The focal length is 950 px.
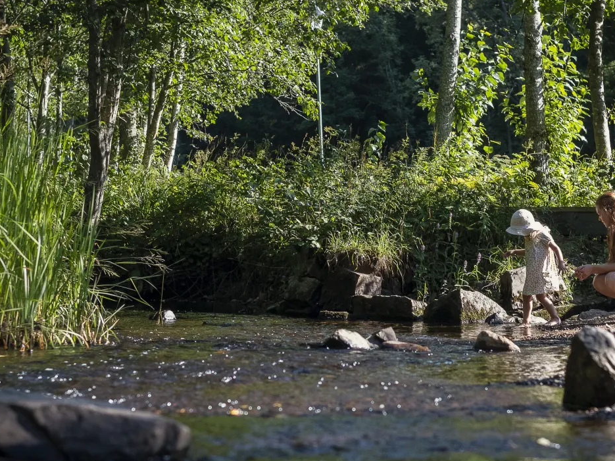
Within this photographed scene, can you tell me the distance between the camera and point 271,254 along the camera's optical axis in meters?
14.5

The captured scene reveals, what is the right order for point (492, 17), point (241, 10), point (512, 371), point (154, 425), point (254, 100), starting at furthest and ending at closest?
point (254, 100), point (492, 17), point (241, 10), point (512, 371), point (154, 425)

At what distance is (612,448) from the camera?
4457mm

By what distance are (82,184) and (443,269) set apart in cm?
503

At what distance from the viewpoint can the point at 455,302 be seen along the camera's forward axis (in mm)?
11393

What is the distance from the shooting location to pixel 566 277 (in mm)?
12681

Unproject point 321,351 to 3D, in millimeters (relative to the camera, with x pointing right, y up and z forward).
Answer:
(124, -1030, 8125)

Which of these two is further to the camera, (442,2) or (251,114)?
(251,114)

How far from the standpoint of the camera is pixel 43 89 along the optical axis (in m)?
8.99

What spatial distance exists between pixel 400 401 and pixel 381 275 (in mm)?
7464

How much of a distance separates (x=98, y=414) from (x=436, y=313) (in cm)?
772

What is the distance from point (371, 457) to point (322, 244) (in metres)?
9.44

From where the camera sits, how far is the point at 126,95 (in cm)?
2249

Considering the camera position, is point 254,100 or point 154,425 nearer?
point 154,425

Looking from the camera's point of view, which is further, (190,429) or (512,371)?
(512,371)

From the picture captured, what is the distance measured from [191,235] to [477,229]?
494 cm

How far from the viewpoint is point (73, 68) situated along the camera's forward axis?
20.8 metres

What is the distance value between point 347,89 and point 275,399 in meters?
47.3

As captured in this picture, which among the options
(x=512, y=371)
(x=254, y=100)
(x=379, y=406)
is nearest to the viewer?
(x=379, y=406)

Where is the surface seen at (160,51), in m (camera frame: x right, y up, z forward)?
(-3.31, 4.02, 21.57)

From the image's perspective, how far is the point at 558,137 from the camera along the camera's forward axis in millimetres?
15243

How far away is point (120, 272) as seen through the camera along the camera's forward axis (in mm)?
15707

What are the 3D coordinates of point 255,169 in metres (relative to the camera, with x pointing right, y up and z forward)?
(-0.85, 1.00, 15.68)
